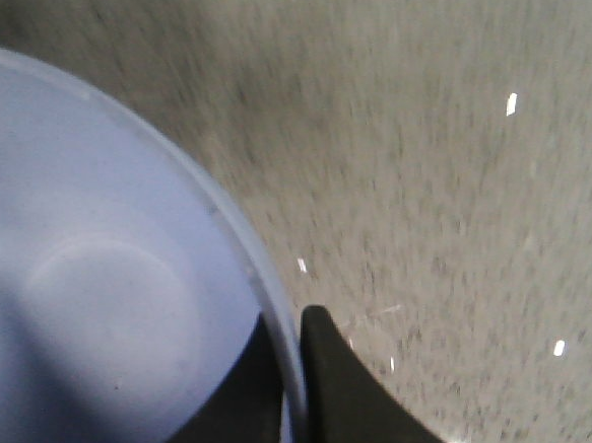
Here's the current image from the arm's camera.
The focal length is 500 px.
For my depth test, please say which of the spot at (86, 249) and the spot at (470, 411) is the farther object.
spot at (470, 411)
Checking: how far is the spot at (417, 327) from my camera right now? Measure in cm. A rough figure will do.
26
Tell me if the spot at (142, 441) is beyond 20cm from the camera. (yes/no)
No.
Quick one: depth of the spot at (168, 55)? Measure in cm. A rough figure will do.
27
